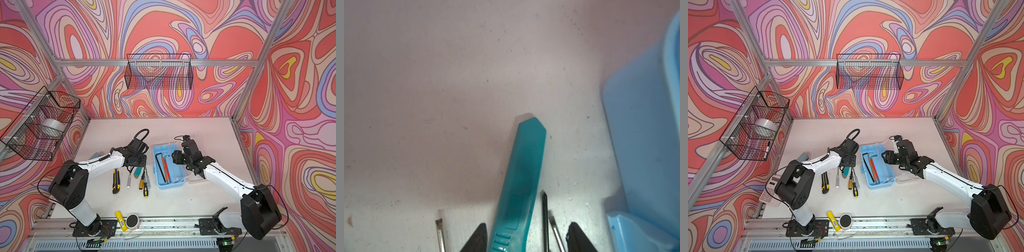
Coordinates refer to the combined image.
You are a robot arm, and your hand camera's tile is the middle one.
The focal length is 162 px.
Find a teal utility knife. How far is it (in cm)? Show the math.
Location: (518, 195)
Edge pixels: (499, 202), (533, 207)
Size in pixels = √((533 − 499)² + (207 − 202)²) = 34 px
Actual size ≈ 2.8 cm
Distance from the camera = focal length × actual size ÷ size in pixels = 162 × 2.8 ÷ 34 = 13.3 cm
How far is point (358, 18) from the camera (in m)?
0.13
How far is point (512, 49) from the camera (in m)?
0.13
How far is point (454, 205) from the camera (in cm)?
13.5
